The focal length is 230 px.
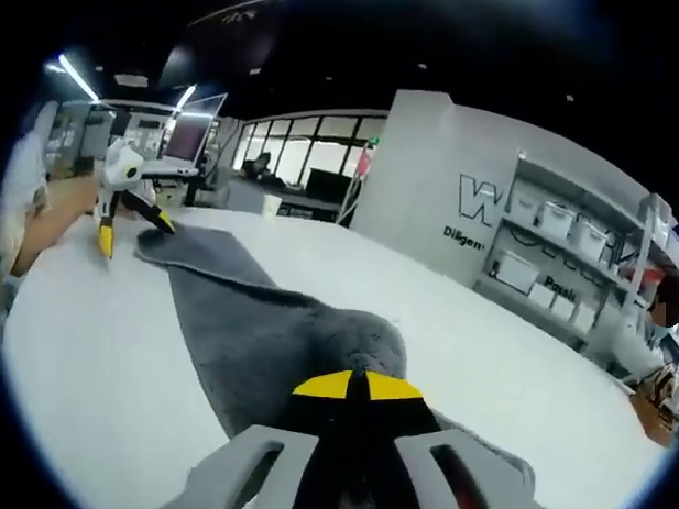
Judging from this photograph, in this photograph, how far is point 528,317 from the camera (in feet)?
5.47

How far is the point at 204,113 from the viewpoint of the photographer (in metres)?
0.54

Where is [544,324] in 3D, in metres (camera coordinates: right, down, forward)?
(2.000, 0.663, 1.543)

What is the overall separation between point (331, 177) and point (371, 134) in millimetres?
1026

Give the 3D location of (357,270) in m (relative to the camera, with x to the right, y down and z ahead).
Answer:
(0.045, 0.043, 0.599)

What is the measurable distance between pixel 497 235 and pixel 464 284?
64.9 cm

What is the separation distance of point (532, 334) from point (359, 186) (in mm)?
2517

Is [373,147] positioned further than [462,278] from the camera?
Yes

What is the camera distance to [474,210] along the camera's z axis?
221.1cm

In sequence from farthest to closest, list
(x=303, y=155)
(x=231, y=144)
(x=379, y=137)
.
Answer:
(x=231, y=144) > (x=303, y=155) > (x=379, y=137)

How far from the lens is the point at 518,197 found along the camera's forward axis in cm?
155.0

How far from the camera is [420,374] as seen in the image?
10.22 inches

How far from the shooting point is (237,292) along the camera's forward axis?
293 mm

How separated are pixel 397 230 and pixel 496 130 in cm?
178.3

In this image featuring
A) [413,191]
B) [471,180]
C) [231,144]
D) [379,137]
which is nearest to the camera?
[471,180]

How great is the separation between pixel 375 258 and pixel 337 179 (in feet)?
10.26

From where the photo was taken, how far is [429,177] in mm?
2501

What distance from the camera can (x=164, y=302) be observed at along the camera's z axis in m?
0.23

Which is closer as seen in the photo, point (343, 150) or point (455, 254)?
point (455, 254)

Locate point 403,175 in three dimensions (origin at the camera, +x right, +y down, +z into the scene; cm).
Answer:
(77.1, -97.8, 266.8)

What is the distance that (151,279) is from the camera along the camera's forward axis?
256 millimetres

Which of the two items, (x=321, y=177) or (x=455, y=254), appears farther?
(x=321, y=177)

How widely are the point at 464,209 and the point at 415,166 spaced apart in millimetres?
788
